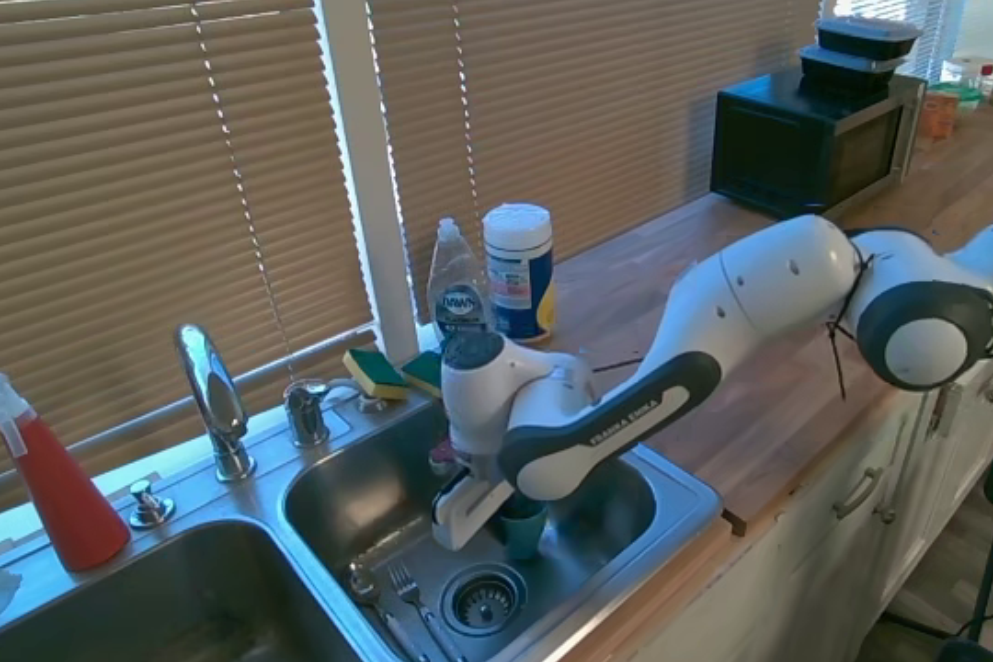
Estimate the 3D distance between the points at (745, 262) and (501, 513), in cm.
49.9
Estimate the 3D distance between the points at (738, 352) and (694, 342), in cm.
5.0
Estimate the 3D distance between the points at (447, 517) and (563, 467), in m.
0.20
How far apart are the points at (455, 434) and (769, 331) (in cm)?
39.1
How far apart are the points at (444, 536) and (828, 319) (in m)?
0.52
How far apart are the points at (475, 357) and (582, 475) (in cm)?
17.3
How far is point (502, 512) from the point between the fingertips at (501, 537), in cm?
6.7
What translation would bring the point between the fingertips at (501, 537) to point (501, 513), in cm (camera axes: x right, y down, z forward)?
0.5, -4.7, -4.7
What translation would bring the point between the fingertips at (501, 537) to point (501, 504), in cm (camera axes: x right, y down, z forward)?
0.6, -6.2, -5.5
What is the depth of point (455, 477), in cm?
88.5
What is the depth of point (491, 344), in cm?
82.8
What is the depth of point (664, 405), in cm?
73.4
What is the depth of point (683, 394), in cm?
73.0
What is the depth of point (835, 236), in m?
0.70
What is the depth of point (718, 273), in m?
0.73
